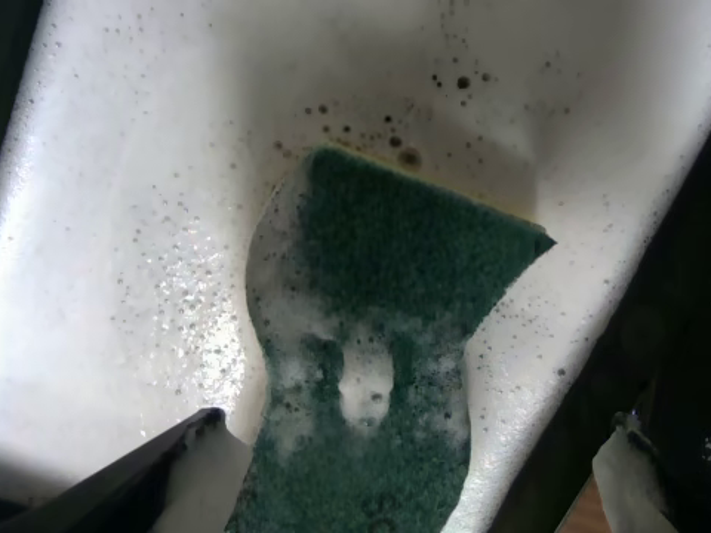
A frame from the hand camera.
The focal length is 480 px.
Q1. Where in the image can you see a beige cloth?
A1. I don't see the beige cloth anywhere in the frame.

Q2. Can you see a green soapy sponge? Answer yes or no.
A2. Yes.

